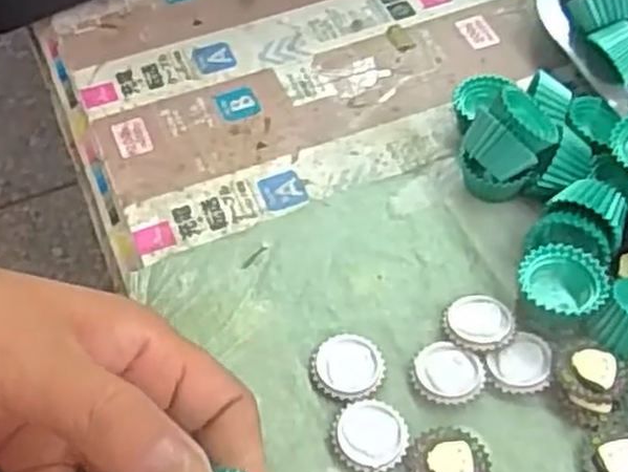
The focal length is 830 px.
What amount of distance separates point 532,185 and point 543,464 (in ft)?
0.398

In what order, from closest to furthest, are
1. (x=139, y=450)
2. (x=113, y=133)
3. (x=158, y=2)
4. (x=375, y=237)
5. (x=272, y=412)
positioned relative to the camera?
(x=139, y=450) → (x=272, y=412) → (x=375, y=237) → (x=113, y=133) → (x=158, y=2)

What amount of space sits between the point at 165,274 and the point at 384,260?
0.094 metres

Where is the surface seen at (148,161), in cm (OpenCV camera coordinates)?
(-7.8, -3.5, 39.1)

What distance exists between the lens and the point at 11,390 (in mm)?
222

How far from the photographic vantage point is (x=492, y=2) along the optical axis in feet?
1.503

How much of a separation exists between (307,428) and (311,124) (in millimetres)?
157

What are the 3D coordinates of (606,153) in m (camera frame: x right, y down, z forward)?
(0.127, -0.036, 0.371)

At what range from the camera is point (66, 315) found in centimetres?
24.4

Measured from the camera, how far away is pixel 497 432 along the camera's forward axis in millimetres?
312

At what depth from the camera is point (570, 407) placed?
0.316m

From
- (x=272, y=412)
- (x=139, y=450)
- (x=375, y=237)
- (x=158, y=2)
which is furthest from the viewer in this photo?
(x=158, y=2)

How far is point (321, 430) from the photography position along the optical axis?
0.313 meters

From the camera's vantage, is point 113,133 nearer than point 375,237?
No

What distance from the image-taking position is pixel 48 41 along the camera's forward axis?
0.444m

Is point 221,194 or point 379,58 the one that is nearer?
point 221,194

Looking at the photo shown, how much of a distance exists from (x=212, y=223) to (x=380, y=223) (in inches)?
2.93

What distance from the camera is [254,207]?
0.376 metres

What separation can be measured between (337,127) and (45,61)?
0.164 m

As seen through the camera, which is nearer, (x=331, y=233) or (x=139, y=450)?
(x=139, y=450)

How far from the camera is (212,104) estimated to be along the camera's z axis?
16.28 inches

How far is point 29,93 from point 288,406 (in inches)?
52.66

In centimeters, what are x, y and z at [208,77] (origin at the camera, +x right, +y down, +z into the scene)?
(-5.4, -8.2, 42.6)
